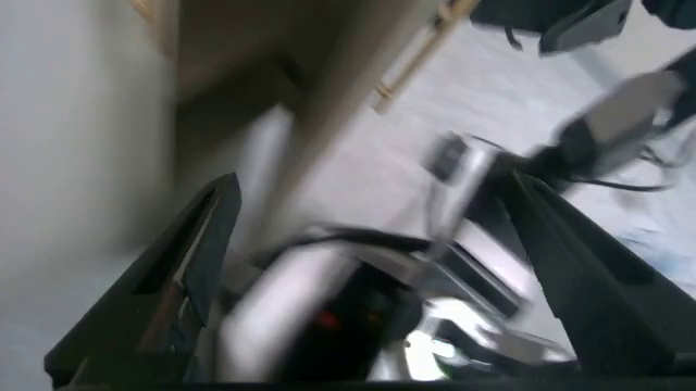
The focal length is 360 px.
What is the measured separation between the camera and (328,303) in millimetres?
593

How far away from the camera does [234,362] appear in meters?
0.500

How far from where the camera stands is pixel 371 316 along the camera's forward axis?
600mm

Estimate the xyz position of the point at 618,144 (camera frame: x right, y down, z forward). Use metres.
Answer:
(0.326, -0.067, 0.422)

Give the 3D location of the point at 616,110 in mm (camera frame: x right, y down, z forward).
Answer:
(327, -110, 427)

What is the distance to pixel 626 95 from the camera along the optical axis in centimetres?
42.4

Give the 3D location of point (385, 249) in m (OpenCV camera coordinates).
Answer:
(0.067, 0.088, 0.635)

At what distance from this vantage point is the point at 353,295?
60.8 cm

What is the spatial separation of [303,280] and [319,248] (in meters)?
0.064

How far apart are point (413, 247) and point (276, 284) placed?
0.244m

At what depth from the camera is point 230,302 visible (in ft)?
1.828

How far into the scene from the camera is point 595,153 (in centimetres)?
43.9

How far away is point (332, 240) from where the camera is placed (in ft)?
2.076

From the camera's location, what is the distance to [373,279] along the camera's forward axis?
0.633 metres
